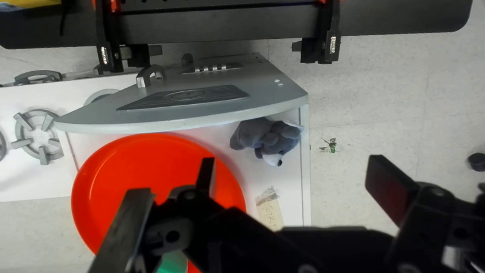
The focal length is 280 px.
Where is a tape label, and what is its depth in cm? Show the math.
Location: (269, 212)
Opposite edges: (257, 211), (279, 207)
Size in the image = √((279 − 257)² + (211 − 207)²) = 22 px
Actual size ≈ 2.5 cm
Depth = focal length × actual size / size in the image = 280 × 2.5 / 22 = 31.8 cm
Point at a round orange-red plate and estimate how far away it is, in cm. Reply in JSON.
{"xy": [151, 163], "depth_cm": 28.9}
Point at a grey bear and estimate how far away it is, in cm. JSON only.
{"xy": [265, 138], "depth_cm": 24.8}
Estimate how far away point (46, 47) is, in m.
0.366
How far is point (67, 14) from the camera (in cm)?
35.0
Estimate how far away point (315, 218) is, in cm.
126.7
